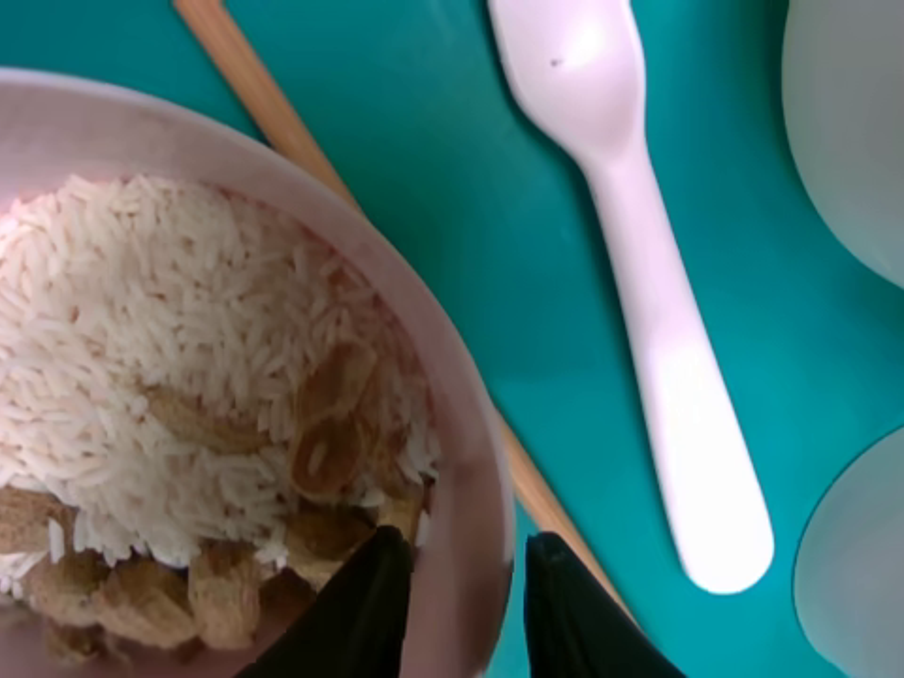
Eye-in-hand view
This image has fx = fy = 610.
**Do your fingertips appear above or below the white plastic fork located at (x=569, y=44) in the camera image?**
In the camera image, the fingertips are below the white plastic fork located at (x=569, y=44).

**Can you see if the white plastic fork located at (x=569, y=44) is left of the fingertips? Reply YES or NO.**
NO

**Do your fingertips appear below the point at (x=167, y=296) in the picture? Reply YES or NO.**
YES.

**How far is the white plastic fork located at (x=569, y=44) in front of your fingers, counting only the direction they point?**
Around 5.7 cm to go.

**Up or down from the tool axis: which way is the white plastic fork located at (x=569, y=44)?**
Shift up.

